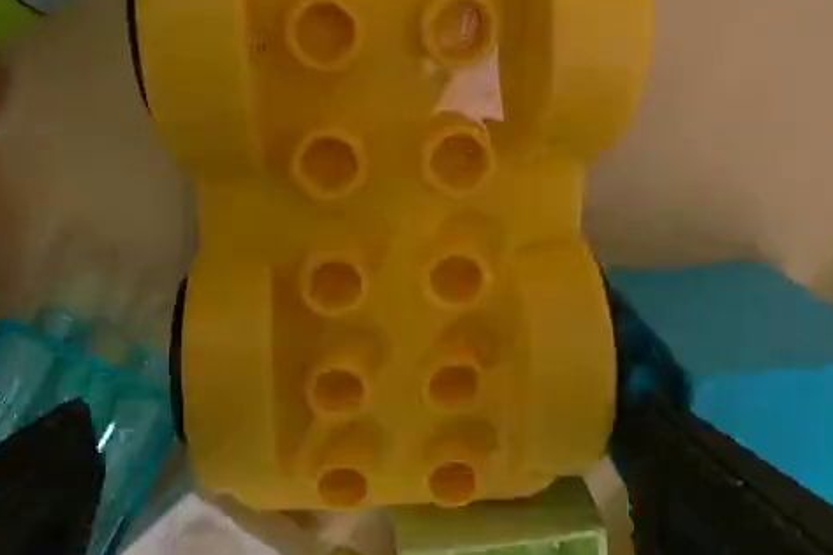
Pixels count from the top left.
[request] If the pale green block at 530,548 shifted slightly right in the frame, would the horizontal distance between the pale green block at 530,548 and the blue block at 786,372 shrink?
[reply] Yes
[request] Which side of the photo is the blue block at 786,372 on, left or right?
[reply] Right
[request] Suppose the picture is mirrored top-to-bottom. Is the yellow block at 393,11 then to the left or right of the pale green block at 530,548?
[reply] Left
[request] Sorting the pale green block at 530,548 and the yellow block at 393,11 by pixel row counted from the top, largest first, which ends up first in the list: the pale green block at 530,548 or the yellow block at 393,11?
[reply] The pale green block
